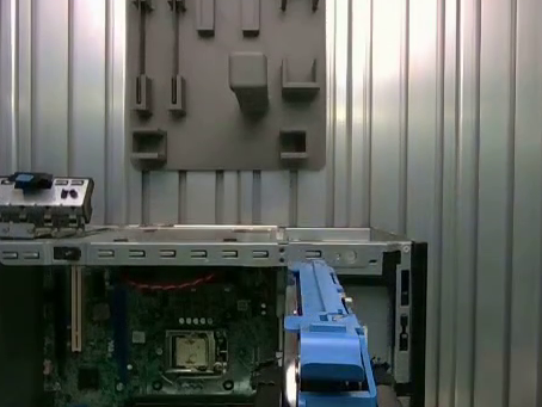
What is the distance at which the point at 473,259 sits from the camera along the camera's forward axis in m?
0.509

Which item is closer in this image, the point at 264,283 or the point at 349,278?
the point at 349,278

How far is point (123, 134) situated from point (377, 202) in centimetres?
28.3

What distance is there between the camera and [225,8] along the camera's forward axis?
0.499m

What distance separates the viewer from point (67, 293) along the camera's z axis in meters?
0.495

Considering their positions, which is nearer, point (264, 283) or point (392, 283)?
point (392, 283)

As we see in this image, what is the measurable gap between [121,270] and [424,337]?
310 mm

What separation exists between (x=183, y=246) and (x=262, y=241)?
5.7 cm

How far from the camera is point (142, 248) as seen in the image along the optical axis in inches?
13.35

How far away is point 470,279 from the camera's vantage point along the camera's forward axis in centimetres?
50.9

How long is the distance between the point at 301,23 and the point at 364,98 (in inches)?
4.11

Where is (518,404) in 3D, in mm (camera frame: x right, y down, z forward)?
(276, 224, 510)

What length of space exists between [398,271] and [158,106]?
0.999 ft

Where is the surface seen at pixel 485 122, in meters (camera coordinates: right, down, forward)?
(0.235, -0.089, 0.507)

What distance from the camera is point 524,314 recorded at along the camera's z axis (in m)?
0.509

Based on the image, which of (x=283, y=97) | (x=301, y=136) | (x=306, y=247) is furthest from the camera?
(x=283, y=97)

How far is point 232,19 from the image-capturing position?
49.9 centimetres

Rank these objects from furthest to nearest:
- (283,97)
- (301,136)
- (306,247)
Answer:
(283,97)
(301,136)
(306,247)

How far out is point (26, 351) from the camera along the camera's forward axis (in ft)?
1.512

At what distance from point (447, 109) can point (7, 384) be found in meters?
0.505

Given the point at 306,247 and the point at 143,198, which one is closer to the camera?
the point at 306,247

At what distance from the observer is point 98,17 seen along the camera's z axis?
1.671 feet

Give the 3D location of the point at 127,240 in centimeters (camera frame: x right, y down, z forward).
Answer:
(-10.7, 2.8, 35.7)
